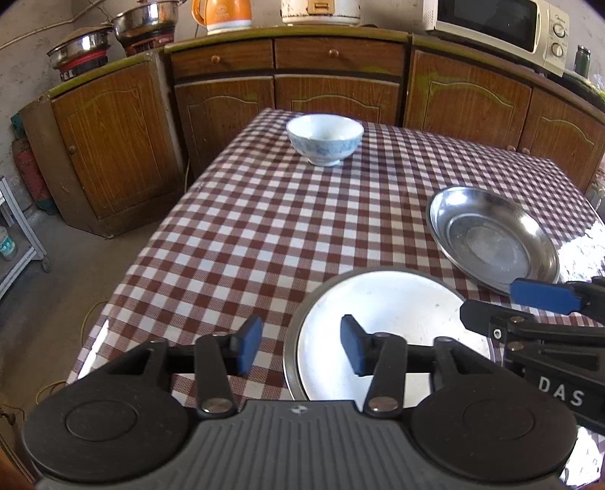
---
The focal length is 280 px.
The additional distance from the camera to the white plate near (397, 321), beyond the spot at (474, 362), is 15.5 centimetres.
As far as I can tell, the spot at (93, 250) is 97.1 centimetres from the camera.
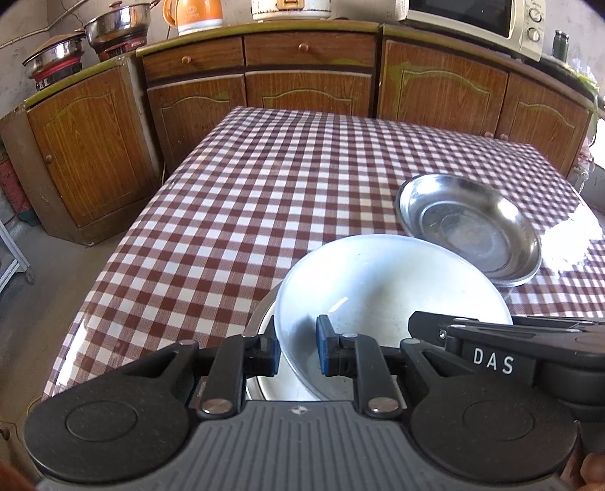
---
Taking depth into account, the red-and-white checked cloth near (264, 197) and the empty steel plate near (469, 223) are 29.3 centimetres apart.
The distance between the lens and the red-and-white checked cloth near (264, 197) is 38.8 centimetres.
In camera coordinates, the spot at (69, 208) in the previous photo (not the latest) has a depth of 97.3 centimetres.
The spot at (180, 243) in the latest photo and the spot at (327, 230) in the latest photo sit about 18.0 centimetres from each other.
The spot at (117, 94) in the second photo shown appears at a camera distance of 68.2 centimetres.
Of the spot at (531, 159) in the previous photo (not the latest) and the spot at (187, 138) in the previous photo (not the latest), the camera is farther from the spot at (187, 138) in the previous photo (not the latest).
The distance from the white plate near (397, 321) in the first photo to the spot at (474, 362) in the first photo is 15.9 centimetres.
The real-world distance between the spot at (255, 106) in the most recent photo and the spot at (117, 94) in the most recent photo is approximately 50.0 centimetres.
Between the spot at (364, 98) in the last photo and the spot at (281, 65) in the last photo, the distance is 25.6 centimetres.
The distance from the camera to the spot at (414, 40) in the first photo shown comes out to 55.4 centimetres.
